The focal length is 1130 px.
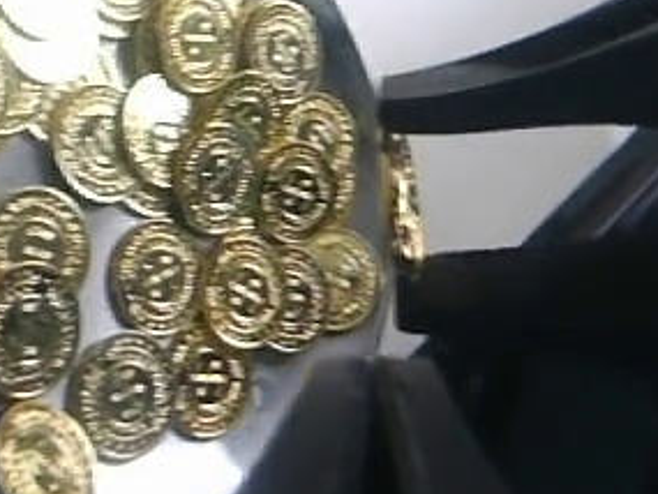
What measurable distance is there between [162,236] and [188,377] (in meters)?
0.04

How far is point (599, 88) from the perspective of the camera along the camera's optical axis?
0.671 feet

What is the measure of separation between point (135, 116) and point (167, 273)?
0.154 feet

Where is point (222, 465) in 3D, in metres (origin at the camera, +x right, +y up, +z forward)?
(-0.031, -0.064, 0.345)

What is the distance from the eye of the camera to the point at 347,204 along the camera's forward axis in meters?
0.40

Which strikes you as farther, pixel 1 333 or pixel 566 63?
pixel 1 333

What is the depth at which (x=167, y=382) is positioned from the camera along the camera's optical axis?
33.2 centimetres

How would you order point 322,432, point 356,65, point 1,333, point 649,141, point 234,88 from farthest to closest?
point 649,141 → point 356,65 → point 234,88 → point 1,333 → point 322,432

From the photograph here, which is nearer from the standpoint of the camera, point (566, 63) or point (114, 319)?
point (566, 63)

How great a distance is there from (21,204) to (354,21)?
166 mm

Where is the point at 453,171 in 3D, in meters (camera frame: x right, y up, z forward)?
(0.051, 0.031, 0.461)

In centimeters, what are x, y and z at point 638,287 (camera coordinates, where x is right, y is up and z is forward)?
(6.1, -0.8, 22.5)

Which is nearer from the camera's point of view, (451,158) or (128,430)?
(128,430)

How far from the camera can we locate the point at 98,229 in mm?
322

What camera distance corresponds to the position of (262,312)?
0.36m

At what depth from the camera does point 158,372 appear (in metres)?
0.33

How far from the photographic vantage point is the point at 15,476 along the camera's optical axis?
28.3 centimetres

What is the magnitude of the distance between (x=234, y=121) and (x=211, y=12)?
35 millimetres

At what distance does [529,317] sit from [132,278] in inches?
5.56

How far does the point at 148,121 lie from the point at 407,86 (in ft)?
0.44

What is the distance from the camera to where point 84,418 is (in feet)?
1.02

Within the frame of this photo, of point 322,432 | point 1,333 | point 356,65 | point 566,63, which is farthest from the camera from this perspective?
point 356,65

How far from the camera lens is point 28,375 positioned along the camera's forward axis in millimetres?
298
